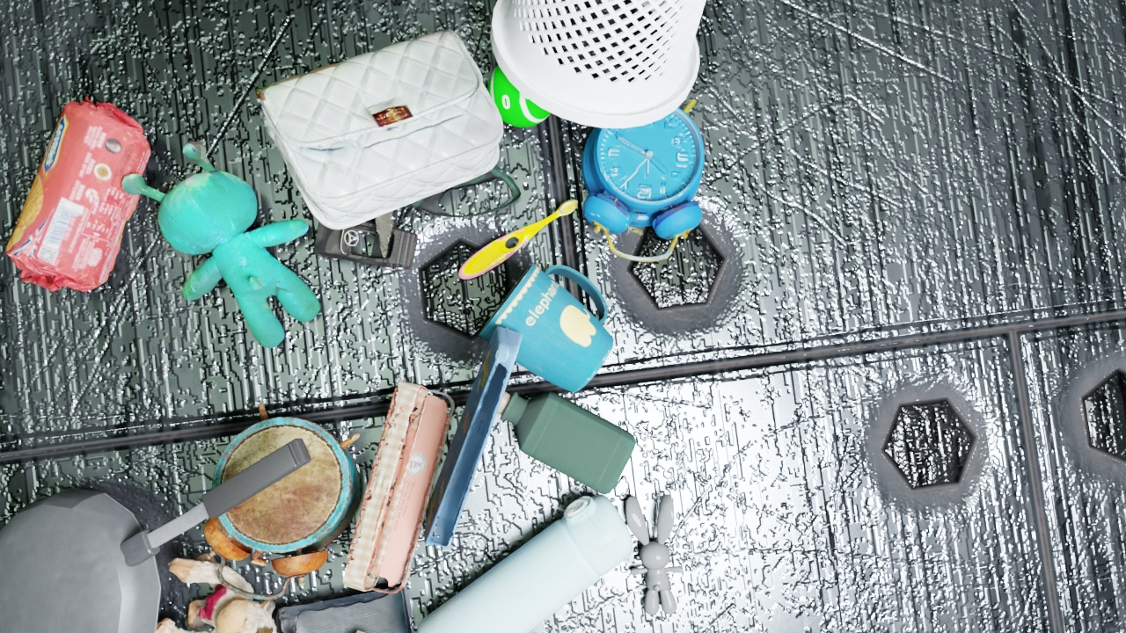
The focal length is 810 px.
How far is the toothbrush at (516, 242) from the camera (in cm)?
77.1
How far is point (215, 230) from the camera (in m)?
0.693
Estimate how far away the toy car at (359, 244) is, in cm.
75.0
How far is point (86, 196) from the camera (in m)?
0.677
